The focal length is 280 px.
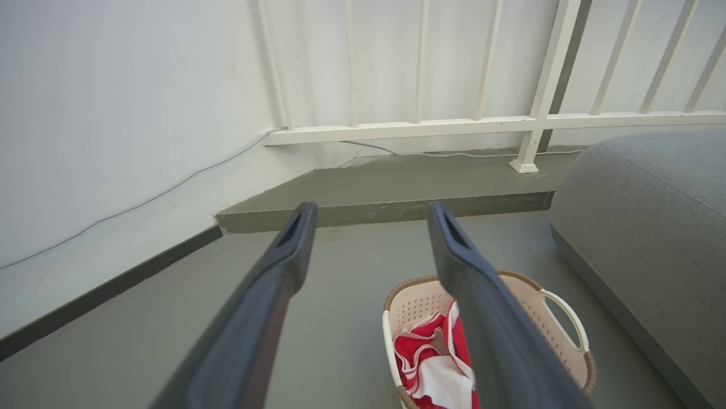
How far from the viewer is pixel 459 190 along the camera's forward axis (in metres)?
0.858

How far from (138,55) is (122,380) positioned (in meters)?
0.637

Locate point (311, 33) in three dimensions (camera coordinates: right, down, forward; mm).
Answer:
(-146, -476, 811)

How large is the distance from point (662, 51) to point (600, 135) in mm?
332

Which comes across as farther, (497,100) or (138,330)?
(497,100)

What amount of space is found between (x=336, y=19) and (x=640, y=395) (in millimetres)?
1126

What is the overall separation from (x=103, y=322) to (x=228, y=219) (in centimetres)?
36.1

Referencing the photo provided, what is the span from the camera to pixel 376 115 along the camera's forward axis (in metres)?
1.065

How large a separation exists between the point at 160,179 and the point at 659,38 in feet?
4.895

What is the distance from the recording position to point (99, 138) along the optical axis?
0.541 meters

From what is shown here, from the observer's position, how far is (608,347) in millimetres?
501

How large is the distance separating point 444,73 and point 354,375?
3.163 ft

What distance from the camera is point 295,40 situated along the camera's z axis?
78.5cm

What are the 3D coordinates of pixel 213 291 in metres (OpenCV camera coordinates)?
(-0.359, 0.236, 0.665)

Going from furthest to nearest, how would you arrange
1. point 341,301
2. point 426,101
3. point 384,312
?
point 426,101
point 341,301
point 384,312

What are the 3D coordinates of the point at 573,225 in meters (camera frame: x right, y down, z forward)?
(0.461, 0.068, 0.585)

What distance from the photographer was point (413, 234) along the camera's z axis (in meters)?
0.802

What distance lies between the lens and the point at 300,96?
2.829 ft

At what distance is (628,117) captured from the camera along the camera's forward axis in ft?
2.797

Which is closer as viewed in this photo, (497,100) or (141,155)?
(141,155)

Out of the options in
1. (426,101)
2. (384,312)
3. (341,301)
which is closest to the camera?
(384,312)

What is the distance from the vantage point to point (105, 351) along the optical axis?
0.541 meters

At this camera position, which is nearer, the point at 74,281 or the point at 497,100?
the point at 74,281
